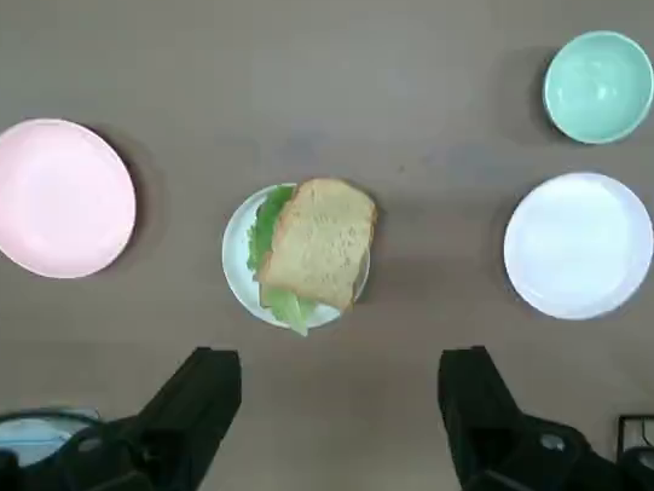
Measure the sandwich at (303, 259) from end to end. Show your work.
Actual size ≈ 18.6 cm
Opposite edges: (285, 322), (327, 178)
Size in the image = √((327 - 285)² + (322 - 178)²) = 150 px
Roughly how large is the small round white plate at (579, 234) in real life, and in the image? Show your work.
Actual size ≈ 18.3 cm
Opposite edges: (504, 246), (653, 246)
Size in the image = 653 - 504 = 149 px
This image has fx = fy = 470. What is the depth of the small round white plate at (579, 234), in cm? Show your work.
Distance = focal length · actual size / size in the image = 470 · 18.3 / 149 = 57.7 cm
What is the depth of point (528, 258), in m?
0.59
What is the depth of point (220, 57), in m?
0.57
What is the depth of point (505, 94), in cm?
56.5
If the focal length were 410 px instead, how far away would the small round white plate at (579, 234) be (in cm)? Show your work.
Distance = focal length · actual size / size in the image = 410 · 18.3 / 149 = 50.4 cm
